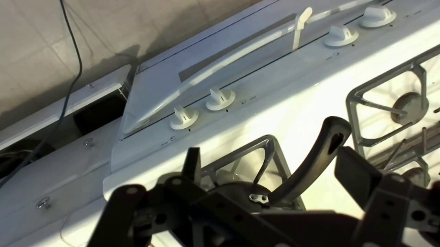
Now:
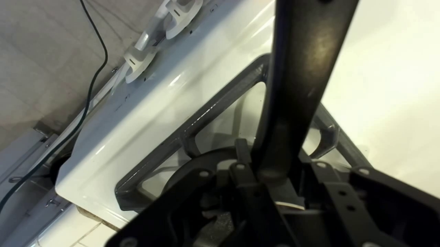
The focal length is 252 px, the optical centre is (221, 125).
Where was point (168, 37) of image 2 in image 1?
[210, 108]
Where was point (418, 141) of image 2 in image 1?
[326, 191]
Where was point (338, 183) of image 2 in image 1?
on the gripper
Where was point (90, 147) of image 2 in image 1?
[143, 168]
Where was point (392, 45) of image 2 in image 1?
hidden
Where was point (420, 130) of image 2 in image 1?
[328, 185]
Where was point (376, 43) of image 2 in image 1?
hidden
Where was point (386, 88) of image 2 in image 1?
hidden
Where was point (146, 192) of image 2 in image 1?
hidden
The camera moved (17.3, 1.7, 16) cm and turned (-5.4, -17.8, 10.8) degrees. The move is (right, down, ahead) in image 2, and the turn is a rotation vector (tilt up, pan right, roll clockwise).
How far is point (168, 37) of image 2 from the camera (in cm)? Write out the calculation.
In image 1: (210, 108)
Lens distortion: small
Corrected for the turn = (210, 108) rotated by (5.4, 17.8, -10.8) degrees = (284, 78)
Parallax in x = 284 - 168 = 116 px
Pixels from centre = 284 - 221 = 63 px
Depth = (focal length × move right - pixels from centre × move ahead) / parallax = (252 × 17.3 - 63 × 16) / 116 = (4359.6 - 1008) / 116 = 3351.6 / 116 = 28.9 cm
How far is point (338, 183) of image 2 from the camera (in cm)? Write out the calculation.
In image 1: it moves with the camera, so can't triangulate
Estimated depth ≈ 10.5 cm
